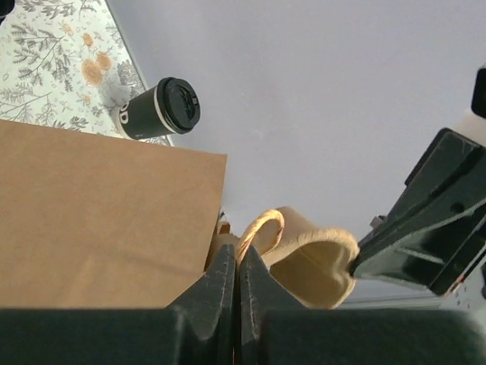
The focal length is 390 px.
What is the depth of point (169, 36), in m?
0.74
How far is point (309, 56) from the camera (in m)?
0.68
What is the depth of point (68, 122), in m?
0.55
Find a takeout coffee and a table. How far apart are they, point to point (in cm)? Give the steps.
Takeout coffee: pixel (162, 109), depth ≈ 58.0 cm
Table: pixel (51, 50), depth ≈ 54.6 cm
Offset in the image plane ≈ 17.0 cm
Depth offset = 58.0 - 54.6 = 3.4 cm
Straight-line distance = √(offset in the image plane² + depth offset²) = √(17.0² + 3.4²) = 17.3 cm
